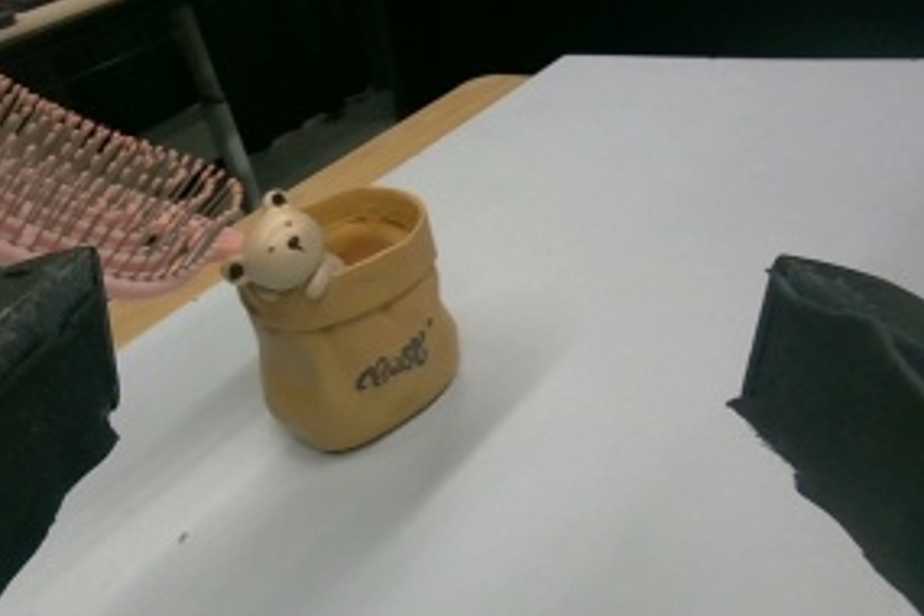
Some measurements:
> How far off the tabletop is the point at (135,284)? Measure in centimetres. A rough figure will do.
It's 11 cm up.
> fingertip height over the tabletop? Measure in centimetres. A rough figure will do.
The drop is 13 cm.
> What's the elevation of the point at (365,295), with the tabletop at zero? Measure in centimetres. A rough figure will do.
Its height is 7 cm.
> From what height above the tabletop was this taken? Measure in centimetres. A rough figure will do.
The camera is at 20 cm.
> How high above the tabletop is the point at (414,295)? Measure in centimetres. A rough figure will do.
It's 5 cm up.
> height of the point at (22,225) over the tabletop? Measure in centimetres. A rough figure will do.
Its height is 14 cm.
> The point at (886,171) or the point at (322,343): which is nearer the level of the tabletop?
It's the point at (886,171).
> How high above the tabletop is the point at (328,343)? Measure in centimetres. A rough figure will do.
It's 5 cm up.
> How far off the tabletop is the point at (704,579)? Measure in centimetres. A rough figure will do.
It's 0 cm up.
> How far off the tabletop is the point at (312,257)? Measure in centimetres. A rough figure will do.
Its height is 9 cm.
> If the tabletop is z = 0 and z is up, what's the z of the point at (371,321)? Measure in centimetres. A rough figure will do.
Its height is 6 cm.
